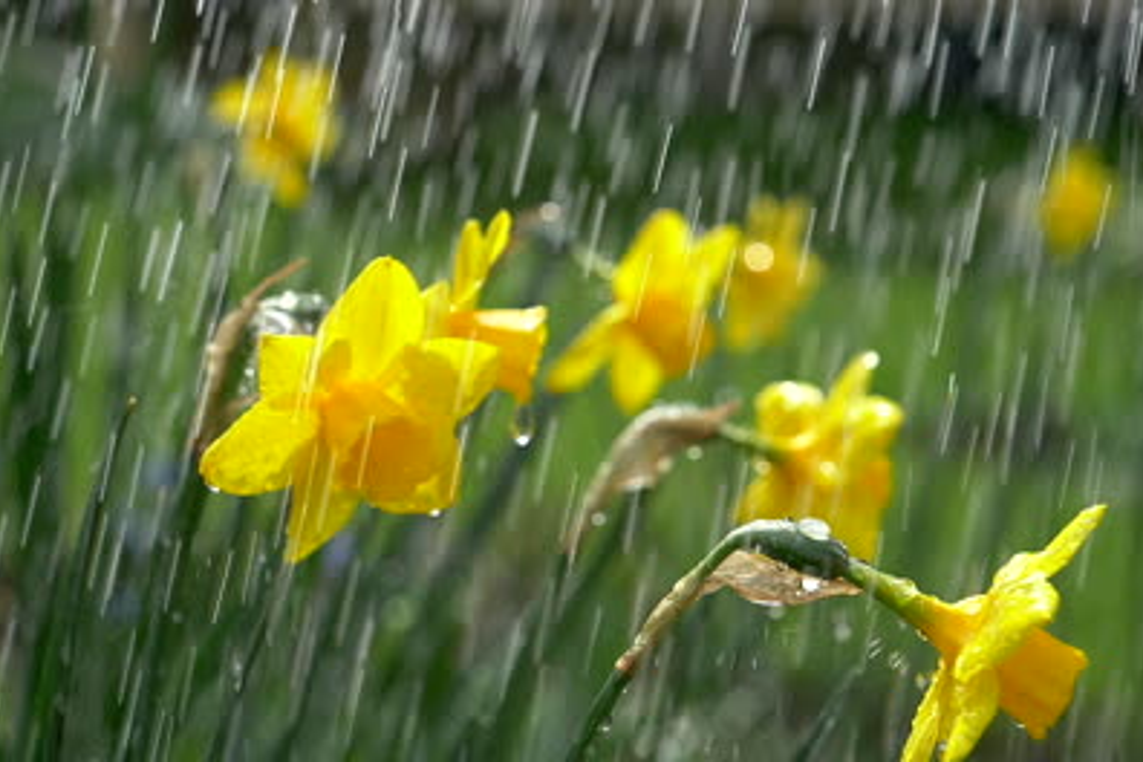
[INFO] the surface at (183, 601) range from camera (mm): 749
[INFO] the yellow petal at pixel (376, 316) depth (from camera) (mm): 688
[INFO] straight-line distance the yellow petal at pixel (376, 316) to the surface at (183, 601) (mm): 108
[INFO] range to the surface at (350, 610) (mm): 826
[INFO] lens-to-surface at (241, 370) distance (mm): 714
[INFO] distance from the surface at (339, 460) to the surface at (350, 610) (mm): 149
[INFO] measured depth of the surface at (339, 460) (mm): 685
